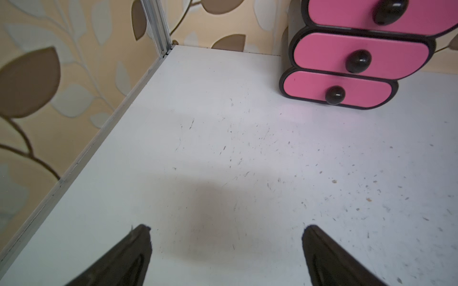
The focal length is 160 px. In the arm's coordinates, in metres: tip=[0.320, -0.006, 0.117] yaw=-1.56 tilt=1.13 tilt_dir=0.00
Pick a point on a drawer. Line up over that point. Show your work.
Drawer: at (303, 84)
Going straight down, the gripper lands at: (226, 253)
Gap right in the image ≈ 0.141 m
Gap up in the image ≈ 0.241 m
Image right, in the arm's axes = (cos(yaw), sin(yaw)) = (cos(-1.56), sin(-1.56)) = (0.011, -1.000)
Image up, in the arm's axes = (-sin(yaw), cos(yaw)) = (1.000, 0.011)
Move = gap right × image right + gap up × image up = 0.141 × (0.011, -1.000) + 0.241 × (1.000, 0.011) = (0.243, -0.138) m
Goal = tip + move = (0.320, -0.006) + (0.243, -0.138) = (0.563, -0.144) m
Distance to move = √(0.243² + (-0.138)²) = 0.279 m
Lined up to begin with (within 0.02 m)? 0.279 ≥ 0.02, so no
